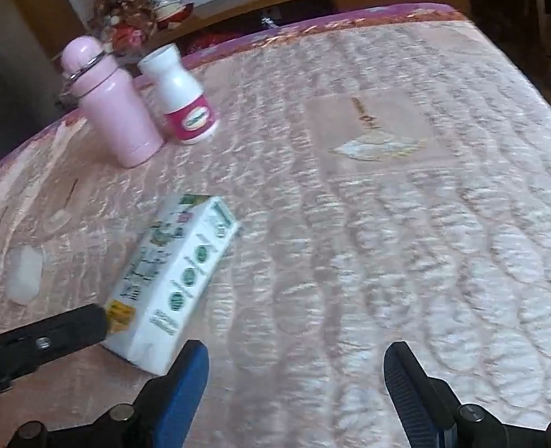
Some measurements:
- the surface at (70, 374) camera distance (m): 0.216
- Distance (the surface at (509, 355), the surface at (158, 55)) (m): 0.369
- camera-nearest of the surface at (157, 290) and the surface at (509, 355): surface at (509, 355)
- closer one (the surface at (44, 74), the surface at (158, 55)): surface at (158, 55)
